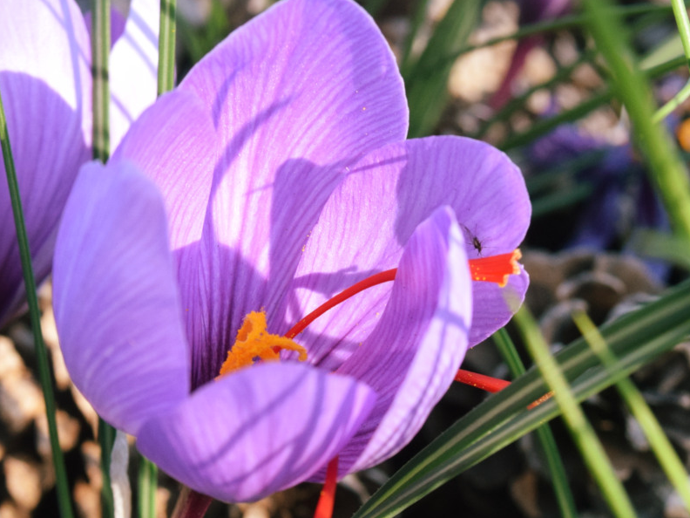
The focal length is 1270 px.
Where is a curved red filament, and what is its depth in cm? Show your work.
Location: (476, 267)
Edges: (285, 332), (518, 260)
Apparent span = √((518 − 285)² + (332 − 260)²) = 244 px
Real span ≈ 2.5 cm
Depth = focal length × real span ÷ apparent span = 1270 × 2.5 ÷ 244 = 13.0 cm
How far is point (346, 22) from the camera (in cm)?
13.7
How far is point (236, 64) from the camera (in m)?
0.138
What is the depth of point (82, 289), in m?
0.125
